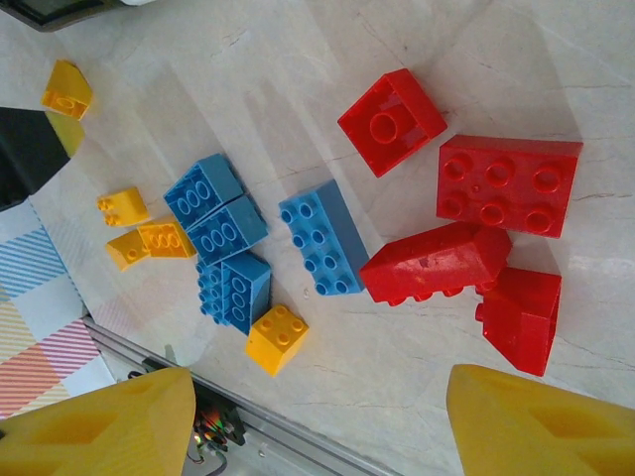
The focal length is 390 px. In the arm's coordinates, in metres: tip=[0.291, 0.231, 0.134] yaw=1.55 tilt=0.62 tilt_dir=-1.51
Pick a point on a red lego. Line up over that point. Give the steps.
Red lego: at (393, 119)
Spot straight below the gripper: (457, 225)
Offset right in the picture ≈ -0.031 m
Offset up in the picture ≈ 0.041 m
Picture right, in the arm's axes = (cos(yaw), sin(yaw)) = (cos(1.55), sin(1.55)) = (0.021, 1.000)
Picture up, in the arm's axes = (-sin(yaw), cos(yaw)) = (-1.000, 0.021)
Move = offset right * picture right + offset up * picture up = -0.031 * (0.021, 1.000) + 0.041 * (-1.000, 0.021) = (-0.042, -0.030) m
Goal = tip + move = (0.291, 0.231) + (-0.042, -0.030) = (0.249, 0.201) m
Length of the move = sqrt((-0.042)^2 + (-0.030)^2) = 0.052 m
Lined up before the move (within 0.02 m)? 0.052 >= 0.02, so no
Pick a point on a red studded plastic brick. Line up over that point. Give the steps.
Red studded plastic brick: at (510, 183)
Spot straight below the gripper: (457, 225)
Offset right in the picture ≈ 0.017 m
Offset up in the picture ≈ 0.022 m
Picture right, in the arm's axes = (cos(yaw), sin(yaw)) = (cos(1.55), sin(1.55)) = (0.021, 1.000)
Picture up, in the arm's axes = (-sin(yaw), cos(yaw)) = (-1.000, 0.021)
Move = offset right * picture right + offset up * picture up = 0.017 * (0.021, 1.000) + 0.022 * (-1.000, 0.021) = (-0.022, 0.017) m
Goal = tip + move = (0.291, 0.231) + (-0.022, 0.017) = (0.269, 0.248) m
Length of the move = sqrt((-0.022)^2 + 0.017^2) = 0.028 m
Lined up before the move (within 0.02 m)? 0.028 >= 0.02, so no
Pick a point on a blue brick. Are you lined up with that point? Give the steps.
Blue brick: at (316, 215)
Spot straight below the gripper: (457, 225)
Offset right in the picture ≈ -0.076 m
Offset up in the picture ≈ -0.017 m, after correcting for the viewing angle (in raw pixels, the point is above the landing spot)
Picture right, in the arm's axes = (cos(yaw), sin(yaw)) = (cos(1.55), sin(1.55)) = (0.021, 1.000)
Picture up, in the arm's axes = (-sin(yaw), cos(yaw)) = (-1.000, 0.021)
Move = offset right * picture right + offset up * picture up = -0.076 * (0.021, 1.000) + (-0.017) * (-1.000, 0.021) = (0.015, -0.076) m
Goal = tip + move = (0.291, 0.231) + (0.015, -0.076) = (0.306, 0.155) m
Length of the move = sqrt(0.015^2 + (-0.076)^2) = 0.077 m
Lined up (within 0.02 m)? 0.077 >= 0.02, so no
